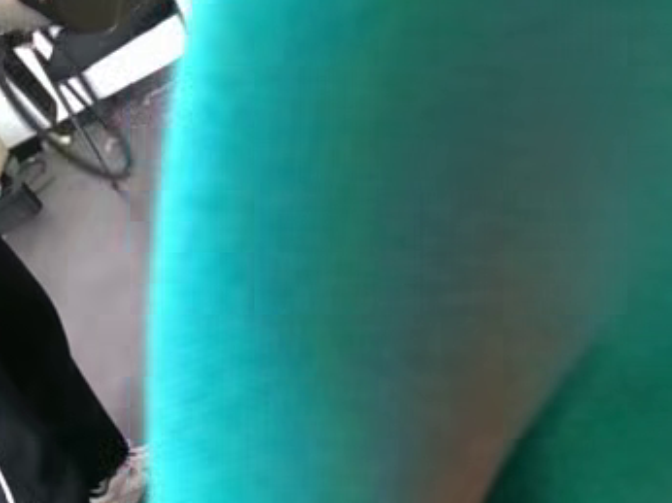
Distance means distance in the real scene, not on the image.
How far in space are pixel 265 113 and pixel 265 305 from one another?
1.3cm

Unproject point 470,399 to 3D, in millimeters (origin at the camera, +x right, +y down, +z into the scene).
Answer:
(10, 12, 61)

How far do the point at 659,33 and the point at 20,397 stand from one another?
975 millimetres

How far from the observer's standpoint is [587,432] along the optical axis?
68 mm

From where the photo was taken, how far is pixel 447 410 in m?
0.060

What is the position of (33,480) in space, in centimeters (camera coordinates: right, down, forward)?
(-38.2, 29.1, 92.6)

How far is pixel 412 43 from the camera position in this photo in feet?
0.177

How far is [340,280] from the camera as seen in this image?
0.180 feet

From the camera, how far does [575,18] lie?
2.25 inches

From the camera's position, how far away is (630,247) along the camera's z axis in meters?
0.063

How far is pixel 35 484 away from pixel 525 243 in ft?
3.276

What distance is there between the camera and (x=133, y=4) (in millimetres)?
372

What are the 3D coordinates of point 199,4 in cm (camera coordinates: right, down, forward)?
(-0.9, -1.6, 5.0)

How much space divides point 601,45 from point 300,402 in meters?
0.034

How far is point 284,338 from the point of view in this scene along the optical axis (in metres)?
0.053

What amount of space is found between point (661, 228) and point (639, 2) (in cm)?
1.7

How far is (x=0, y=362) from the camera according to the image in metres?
0.903
